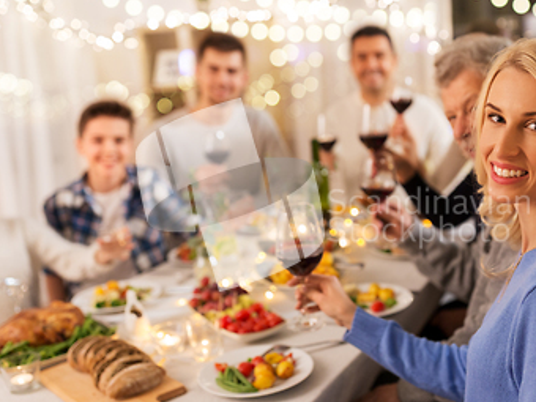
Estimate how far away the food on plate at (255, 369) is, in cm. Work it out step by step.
Endpoints: (215, 381), (295, 364)
Actual span ≈ 15.4 cm
Span in pixels = √((295 - 215)² + (381 - 364)²) = 82 px
Focal length ≈ 610 px
Distance = focal length · actual span / span in pixels = 610 · 15.4 / 82 = 114.6 cm
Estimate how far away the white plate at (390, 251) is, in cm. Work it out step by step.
Endpoints: (366, 248), (406, 253)
Actual span ≈ 13.9 cm
Span in pixels = √((406 - 366)² + (253 - 248)²) = 40 px
Distance = focal length · actual span / span in pixels = 610 · 13.9 / 40 = 212.0 cm
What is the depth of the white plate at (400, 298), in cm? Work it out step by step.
Endpoints: (359, 290), (409, 290)
Actual span ≈ 13.4 cm
Span in pixels = 409 - 359 = 50 px
Distance = focal length · actual span / span in pixels = 610 · 13.4 / 50 = 163.5 cm
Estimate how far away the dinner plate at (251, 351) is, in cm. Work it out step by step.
Endpoints: (197, 379), (314, 362)
Actual span ≈ 23.1 cm
Span in pixels = √((314 - 197)² + (379 - 362)²) = 118 px
Distance = focal length · actual span / span in pixels = 610 · 23.1 / 118 = 119.4 cm
